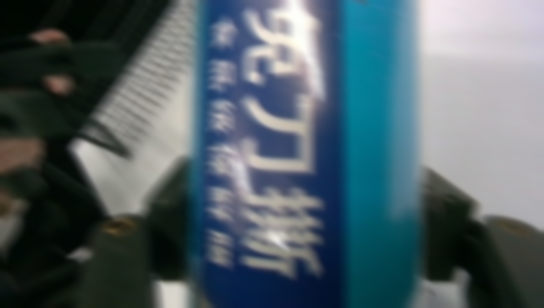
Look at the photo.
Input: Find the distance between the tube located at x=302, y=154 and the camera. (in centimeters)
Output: 4.7 cm.
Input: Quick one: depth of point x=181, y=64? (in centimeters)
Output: 35.0 cm.
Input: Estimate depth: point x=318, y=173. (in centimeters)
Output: 4.7 cm.
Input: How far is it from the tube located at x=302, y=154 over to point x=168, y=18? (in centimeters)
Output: 46.1 cm.
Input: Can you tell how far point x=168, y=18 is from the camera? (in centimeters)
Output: 42.5 cm.
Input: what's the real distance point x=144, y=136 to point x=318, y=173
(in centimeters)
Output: 33.0 cm.
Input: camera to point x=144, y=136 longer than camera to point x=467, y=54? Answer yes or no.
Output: Yes.
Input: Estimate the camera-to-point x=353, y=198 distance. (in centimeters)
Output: 4.7 cm.
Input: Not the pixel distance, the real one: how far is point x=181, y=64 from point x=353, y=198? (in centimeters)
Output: 34.9 cm.
